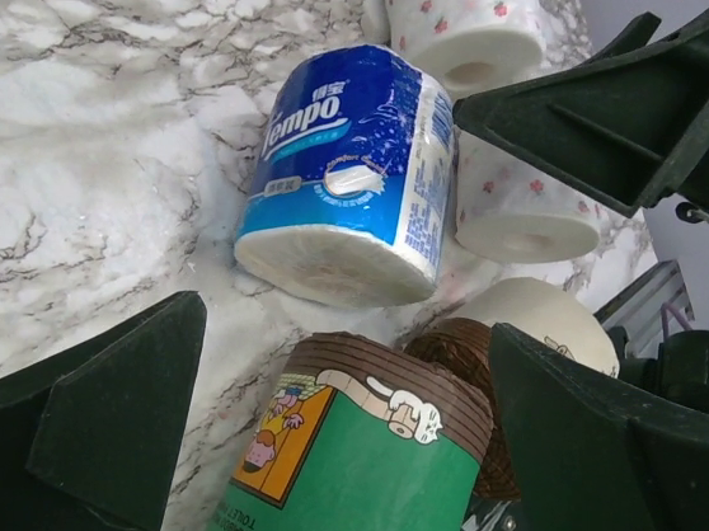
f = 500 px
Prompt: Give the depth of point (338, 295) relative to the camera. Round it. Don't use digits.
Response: thirty centimetres

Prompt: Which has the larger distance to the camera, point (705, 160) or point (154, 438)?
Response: point (705, 160)

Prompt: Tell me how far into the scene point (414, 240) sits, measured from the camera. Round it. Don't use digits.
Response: twenty-four centimetres

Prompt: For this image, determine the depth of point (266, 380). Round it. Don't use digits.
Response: twenty-nine centimetres

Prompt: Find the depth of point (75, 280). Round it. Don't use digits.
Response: twenty-four centimetres

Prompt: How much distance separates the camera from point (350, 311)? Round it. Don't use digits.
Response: thirty-three centimetres

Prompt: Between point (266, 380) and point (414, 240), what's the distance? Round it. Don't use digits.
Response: thirteen centimetres

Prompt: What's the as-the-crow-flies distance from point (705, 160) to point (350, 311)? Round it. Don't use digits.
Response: twenty-one centimetres

